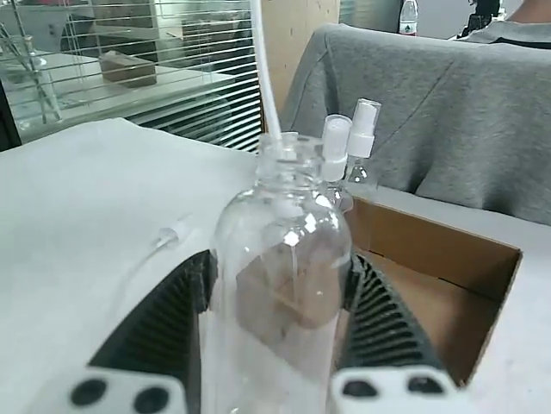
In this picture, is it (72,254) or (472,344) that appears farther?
(72,254)

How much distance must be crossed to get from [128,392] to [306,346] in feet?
0.212

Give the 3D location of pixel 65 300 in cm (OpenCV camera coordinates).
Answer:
(-17.5, 7.5, 31.4)

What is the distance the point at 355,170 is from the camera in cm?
31.0

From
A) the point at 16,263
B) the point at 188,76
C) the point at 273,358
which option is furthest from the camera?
the point at 188,76

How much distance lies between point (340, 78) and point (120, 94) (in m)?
0.608

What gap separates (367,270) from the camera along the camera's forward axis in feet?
0.390

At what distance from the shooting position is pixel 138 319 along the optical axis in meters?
0.094

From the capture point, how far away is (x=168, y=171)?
524 mm

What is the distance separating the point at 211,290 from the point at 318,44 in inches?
15.94

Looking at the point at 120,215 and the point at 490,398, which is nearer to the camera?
the point at 490,398

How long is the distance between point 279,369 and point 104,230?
33.2 centimetres

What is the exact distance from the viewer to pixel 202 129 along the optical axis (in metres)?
1.097

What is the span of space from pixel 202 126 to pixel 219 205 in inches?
27.79

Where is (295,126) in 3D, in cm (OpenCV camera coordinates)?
(1.8, -11.0, 52.7)

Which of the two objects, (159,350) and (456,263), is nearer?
(159,350)

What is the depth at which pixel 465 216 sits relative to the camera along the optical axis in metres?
0.427

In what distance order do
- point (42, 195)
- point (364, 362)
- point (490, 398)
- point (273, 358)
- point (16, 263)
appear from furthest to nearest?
point (42, 195), point (16, 263), point (490, 398), point (273, 358), point (364, 362)

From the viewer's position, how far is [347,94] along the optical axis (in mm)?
465

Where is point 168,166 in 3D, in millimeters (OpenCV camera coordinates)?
(-157, -56, 536)

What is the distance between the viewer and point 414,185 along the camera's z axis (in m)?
0.482

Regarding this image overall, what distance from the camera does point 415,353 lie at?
8.4 centimetres
